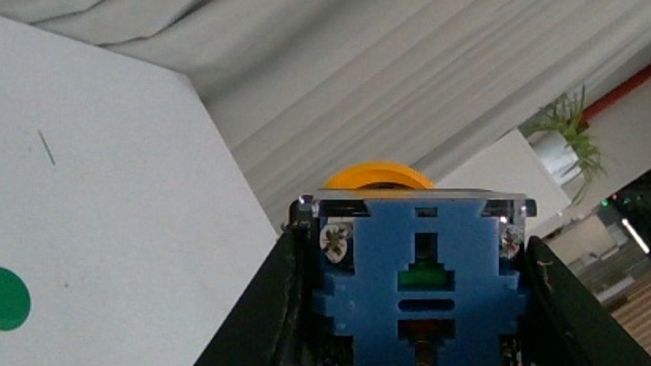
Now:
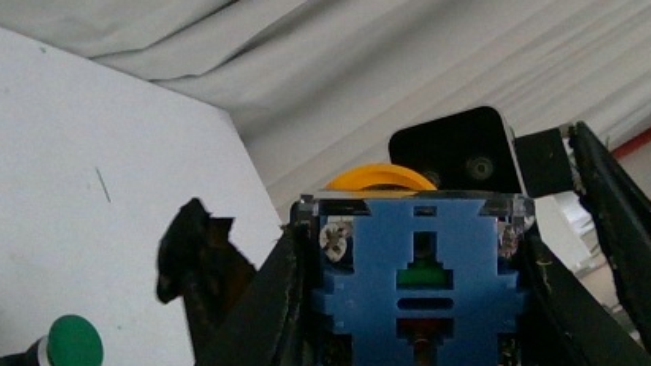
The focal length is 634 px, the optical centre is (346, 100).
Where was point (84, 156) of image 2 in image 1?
[25, 119]
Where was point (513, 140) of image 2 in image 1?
moved
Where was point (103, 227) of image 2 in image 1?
[47, 189]
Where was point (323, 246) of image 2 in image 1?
on the gripper
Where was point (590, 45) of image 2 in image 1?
out of view
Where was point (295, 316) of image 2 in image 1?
on the gripper
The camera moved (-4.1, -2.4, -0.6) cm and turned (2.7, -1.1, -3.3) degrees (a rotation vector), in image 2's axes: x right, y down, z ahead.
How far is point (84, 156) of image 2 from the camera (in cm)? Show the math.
In image 1: (25, 119)
Lens distortion: small
Without the rotation = (25, 119) rotated by (-2.7, 1.1, 3.3) degrees = (38, 131)
Shift in x = 38 - 84 = -46 px
Pixels from centre = 38 - 346 = -308 px
Depth = (focal length * move right - pixels from centre * move ahead) / shift = (634 * (-4.1) - (-308) * (-0.6)) / (-46) = (-2599.4 - 184.8) / (-46) = -2784.2 / (-46) = 60.5 cm
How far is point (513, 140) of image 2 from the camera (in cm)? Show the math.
In image 1: it moved, so can't triangulate
Depth: about 20.5 cm
